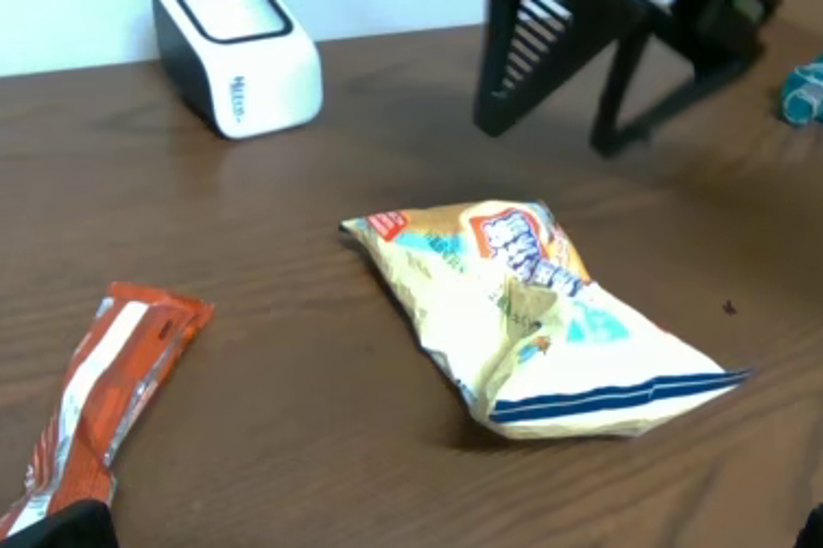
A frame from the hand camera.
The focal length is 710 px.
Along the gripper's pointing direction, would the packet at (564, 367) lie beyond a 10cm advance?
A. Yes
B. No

A

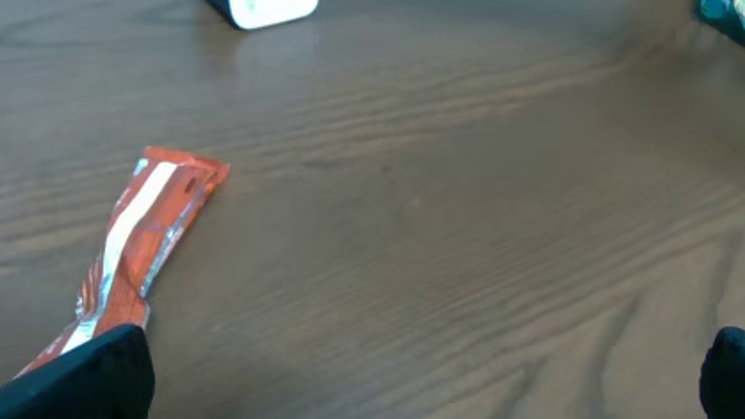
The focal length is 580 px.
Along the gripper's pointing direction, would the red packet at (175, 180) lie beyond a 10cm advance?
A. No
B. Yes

B

